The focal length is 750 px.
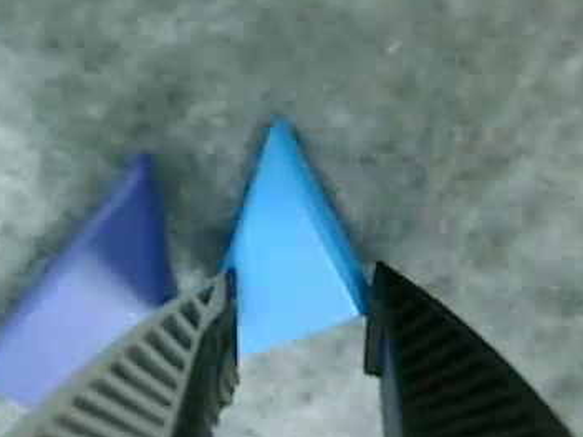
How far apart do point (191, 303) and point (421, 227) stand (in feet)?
0.132

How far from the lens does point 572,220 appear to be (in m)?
0.124

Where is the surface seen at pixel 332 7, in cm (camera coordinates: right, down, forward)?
(0.6, -3.0, 10.6)

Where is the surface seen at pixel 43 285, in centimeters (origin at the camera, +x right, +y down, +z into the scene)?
(-3.9, 1.1, 12.1)

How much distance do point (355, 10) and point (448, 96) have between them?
20 millimetres

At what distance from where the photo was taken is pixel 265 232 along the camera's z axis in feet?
0.384

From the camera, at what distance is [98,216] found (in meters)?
0.116

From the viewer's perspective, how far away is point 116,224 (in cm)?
11.6

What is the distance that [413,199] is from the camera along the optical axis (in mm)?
122

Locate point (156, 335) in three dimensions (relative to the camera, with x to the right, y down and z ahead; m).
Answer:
(-0.018, 0.016, 0.104)

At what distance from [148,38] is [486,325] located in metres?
0.076

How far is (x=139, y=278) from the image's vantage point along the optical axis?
0.394 ft

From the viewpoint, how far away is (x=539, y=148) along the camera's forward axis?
0.387 ft

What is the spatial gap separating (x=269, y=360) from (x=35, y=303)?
41 mm

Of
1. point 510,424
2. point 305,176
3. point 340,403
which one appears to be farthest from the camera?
point 340,403

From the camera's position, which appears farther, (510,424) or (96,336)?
(96,336)

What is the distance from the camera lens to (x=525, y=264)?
0.421ft

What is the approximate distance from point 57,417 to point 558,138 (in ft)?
0.270

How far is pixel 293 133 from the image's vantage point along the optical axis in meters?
0.116

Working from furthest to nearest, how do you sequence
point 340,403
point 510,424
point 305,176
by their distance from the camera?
point 340,403 > point 305,176 > point 510,424

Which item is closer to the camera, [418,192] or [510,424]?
[510,424]

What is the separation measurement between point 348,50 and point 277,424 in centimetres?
7.3
